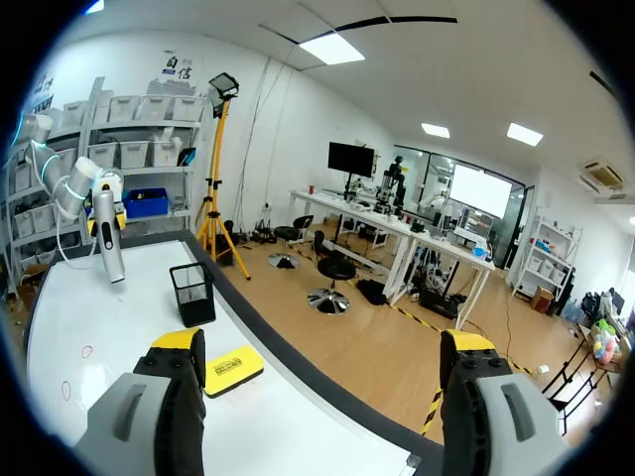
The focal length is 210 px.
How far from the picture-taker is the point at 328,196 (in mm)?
2519

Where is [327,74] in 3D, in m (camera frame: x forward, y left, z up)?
(2.549, -0.082, 2.679)

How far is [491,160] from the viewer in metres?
3.722

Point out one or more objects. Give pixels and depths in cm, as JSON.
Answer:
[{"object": "eraser", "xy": [230, 370], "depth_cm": 24.5}]

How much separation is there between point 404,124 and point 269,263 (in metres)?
4.250

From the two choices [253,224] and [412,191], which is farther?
[412,191]

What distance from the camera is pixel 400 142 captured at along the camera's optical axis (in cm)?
551.9

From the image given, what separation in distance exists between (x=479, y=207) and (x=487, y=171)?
4.333m

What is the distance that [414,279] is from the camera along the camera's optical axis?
2.415 metres

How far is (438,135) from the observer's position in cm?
391.2

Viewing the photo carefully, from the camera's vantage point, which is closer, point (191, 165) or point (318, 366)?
point (318, 366)

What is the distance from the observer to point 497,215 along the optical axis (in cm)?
142.9

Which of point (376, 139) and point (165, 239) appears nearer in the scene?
point (165, 239)

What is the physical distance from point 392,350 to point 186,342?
1585 mm

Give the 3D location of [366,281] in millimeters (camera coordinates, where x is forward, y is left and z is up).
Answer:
(2190, -470, -412)

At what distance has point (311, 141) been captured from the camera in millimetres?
3147

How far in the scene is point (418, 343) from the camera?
1428mm

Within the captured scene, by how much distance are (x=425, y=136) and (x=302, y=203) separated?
3.654 meters
